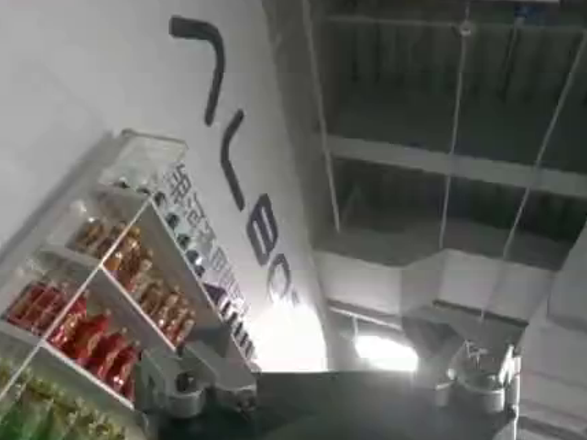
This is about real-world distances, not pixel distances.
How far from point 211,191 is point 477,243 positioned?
221.5cm

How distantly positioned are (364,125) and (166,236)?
2.03 metres

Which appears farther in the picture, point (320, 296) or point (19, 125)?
point (320, 296)

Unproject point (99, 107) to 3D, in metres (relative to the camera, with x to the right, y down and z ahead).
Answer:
(-0.738, -0.427, 1.735)

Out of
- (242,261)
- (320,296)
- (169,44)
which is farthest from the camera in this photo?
(320,296)

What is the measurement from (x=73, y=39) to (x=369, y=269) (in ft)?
9.82

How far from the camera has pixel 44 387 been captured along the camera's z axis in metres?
1.53

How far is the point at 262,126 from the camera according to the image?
293.9 centimetres

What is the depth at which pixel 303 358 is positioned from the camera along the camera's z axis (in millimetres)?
4795

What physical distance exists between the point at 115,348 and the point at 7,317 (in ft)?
1.38

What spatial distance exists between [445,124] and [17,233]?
2635 mm

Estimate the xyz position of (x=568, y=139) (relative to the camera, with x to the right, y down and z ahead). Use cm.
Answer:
(165.4, -48.6, 269.4)

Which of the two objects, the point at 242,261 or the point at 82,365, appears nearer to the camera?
the point at 82,365

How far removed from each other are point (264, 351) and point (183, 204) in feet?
6.14

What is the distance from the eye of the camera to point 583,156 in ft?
8.44

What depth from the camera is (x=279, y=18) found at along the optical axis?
283.2 cm

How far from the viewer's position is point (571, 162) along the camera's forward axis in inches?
100.99

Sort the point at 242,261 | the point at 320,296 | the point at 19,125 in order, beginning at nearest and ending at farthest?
the point at 19,125, the point at 242,261, the point at 320,296

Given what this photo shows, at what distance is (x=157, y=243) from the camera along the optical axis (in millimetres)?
1824

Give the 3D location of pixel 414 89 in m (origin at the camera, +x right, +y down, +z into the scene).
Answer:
(0.933, -0.999, 3.482)

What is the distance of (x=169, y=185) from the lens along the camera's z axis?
2.21m

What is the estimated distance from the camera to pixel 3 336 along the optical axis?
1.36 meters

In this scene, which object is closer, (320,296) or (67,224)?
(67,224)
